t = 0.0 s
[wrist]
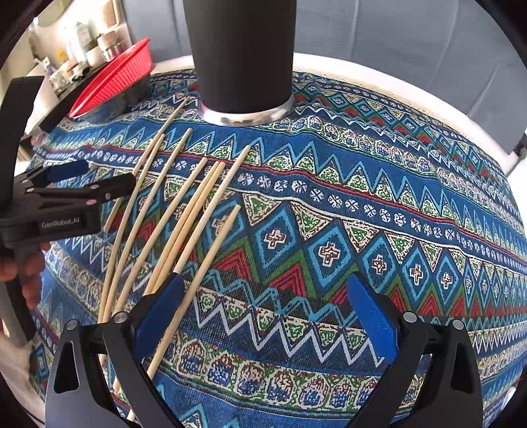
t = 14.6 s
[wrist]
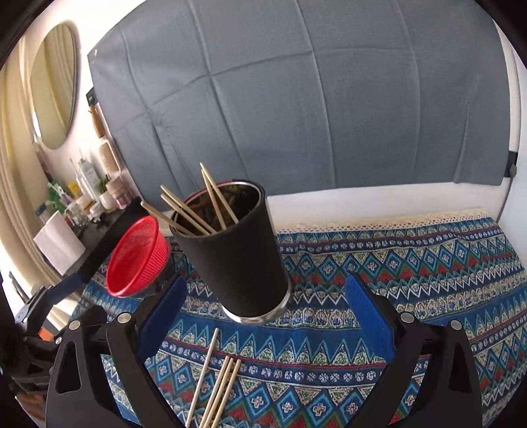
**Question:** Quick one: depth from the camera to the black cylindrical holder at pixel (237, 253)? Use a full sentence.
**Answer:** The z-distance from the camera to the black cylindrical holder at pixel (237, 253) is 7 in.

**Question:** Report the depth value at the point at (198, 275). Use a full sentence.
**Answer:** The camera sees the point at (198, 275) at a depth of 14 in.

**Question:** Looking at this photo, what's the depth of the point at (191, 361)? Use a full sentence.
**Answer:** The range from the camera to the point at (191, 361) is 9 in.

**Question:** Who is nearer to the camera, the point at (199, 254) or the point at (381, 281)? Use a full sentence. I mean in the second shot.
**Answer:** Checking the point at (199, 254) against the point at (381, 281), the one with less depth is the point at (199, 254).

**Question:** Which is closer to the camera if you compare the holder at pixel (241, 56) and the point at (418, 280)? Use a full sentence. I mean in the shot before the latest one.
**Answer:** Of the holder at pixel (241, 56) and the point at (418, 280), nearest the camera position is the point at (418, 280).

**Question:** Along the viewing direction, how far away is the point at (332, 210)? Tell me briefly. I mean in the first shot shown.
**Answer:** The point at (332, 210) is at a depth of 6 in.

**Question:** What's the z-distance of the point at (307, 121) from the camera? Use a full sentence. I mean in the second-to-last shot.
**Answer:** Along the camera's viewing axis, the point at (307, 121) is 7 in out.

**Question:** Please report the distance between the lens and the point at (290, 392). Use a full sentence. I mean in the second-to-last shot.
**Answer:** From where the picture was taken, the point at (290, 392) is about 3 in away.

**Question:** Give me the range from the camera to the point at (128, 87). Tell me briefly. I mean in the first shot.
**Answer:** The point at (128, 87) sits 8 in from the camera.

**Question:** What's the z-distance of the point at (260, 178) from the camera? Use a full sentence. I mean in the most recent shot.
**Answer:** The z-distance from the camera to the point at (260, 178) is 18 in.

